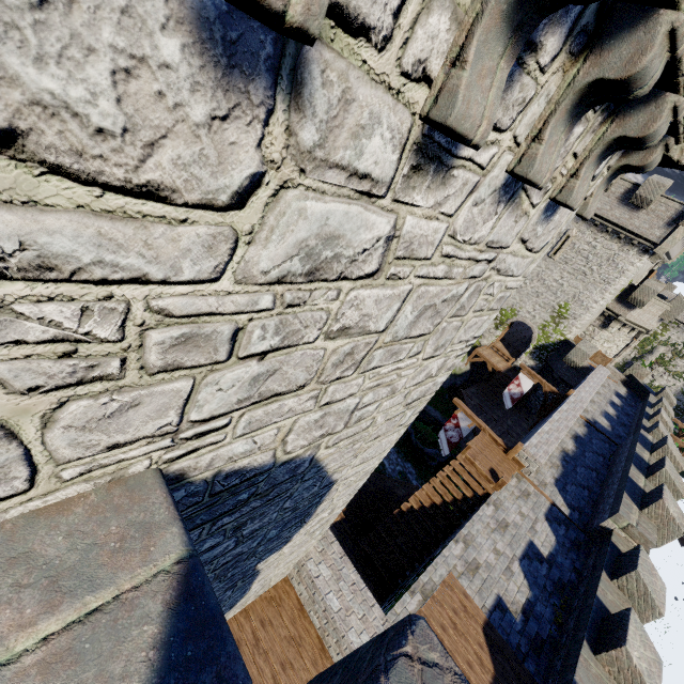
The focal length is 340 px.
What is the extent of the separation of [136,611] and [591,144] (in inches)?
157

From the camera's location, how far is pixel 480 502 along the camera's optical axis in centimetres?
1303

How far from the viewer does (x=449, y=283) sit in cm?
275

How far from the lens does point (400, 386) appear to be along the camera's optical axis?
3.76 m

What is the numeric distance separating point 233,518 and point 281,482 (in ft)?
1.77

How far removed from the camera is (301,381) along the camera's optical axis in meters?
2.31

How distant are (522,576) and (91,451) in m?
13.4

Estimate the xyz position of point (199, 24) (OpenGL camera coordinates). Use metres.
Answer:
(-0.34, 0.77, -0.83)

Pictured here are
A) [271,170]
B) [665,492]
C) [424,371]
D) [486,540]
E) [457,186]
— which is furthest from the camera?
[665,492]

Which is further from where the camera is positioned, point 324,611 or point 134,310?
point 324,611

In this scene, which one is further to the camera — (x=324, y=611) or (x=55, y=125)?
(x=324, y=611)

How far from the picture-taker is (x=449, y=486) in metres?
13.3

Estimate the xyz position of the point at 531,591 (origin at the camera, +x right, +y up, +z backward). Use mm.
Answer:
(5816, -7650, -10484)

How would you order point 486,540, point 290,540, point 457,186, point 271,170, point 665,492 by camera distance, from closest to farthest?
point 271,170 < point 457,186 < point 290,540 < point 486,540 < point 665,492

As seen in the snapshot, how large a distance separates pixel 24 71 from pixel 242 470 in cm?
251

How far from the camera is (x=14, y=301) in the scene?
3.19ft

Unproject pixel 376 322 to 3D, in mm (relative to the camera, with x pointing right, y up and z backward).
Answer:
(246, 140, -2418)

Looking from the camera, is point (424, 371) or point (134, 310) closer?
point (134, 310)

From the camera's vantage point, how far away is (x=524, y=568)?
1105 centimetres

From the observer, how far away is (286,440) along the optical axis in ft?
9.27

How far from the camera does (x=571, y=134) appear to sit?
7.72ft

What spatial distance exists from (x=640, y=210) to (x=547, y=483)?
23536 mm

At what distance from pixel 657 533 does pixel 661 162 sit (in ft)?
51.2
